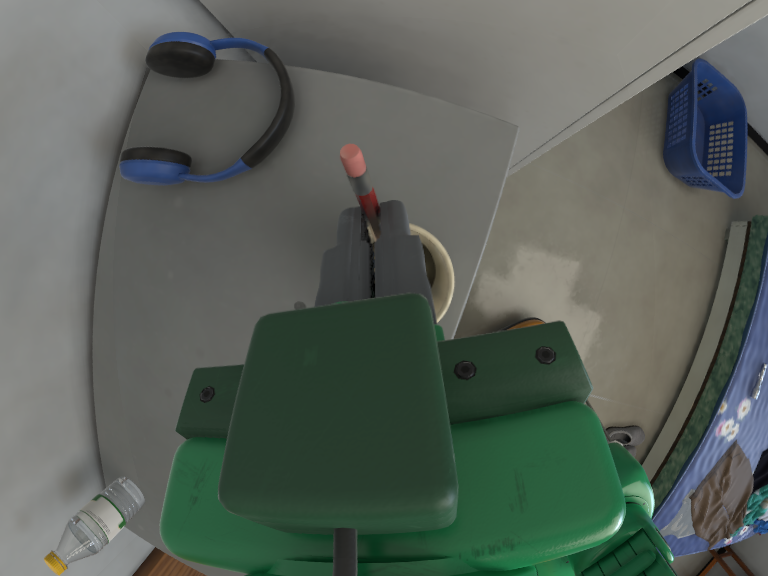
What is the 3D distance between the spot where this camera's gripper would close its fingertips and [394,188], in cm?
16.7

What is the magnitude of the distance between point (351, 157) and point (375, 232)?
60 mm

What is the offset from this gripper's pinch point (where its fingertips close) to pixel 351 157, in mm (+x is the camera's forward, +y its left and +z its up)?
(-54, 7, 14)

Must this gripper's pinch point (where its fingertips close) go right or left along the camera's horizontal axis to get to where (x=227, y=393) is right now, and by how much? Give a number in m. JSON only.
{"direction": "left", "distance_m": 0.034}

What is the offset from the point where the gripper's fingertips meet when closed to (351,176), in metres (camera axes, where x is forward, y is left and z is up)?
(-0.044, 0.008, 0.011)

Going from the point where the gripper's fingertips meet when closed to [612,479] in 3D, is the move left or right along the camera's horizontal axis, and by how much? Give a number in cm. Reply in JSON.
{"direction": "right", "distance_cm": 4.3}

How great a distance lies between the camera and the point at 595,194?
1170mm

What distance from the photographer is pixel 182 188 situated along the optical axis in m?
0.324

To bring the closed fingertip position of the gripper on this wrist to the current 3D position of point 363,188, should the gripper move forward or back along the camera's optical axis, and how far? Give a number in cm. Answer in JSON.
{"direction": "back", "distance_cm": 3.7}

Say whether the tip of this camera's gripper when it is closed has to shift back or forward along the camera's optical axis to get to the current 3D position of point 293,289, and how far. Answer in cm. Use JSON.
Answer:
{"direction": "forward", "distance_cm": 17.2}

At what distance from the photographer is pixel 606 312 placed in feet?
4.026

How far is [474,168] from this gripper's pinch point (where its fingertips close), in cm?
18.9

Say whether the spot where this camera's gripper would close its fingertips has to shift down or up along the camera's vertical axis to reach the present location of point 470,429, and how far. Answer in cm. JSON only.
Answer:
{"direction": "down", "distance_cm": 5.3}

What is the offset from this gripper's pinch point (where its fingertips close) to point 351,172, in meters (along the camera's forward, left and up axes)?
(-0.047, 0.007, 0.011)

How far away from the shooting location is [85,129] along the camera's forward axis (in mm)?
263

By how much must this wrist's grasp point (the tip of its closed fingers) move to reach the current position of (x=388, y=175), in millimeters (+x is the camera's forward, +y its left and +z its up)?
(152, -7, 77)

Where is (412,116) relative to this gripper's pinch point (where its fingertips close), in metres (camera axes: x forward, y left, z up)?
(0.142, -0.030, 0.136)

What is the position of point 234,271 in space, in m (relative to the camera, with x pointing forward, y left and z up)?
(0.331, 0.153, 0.017)
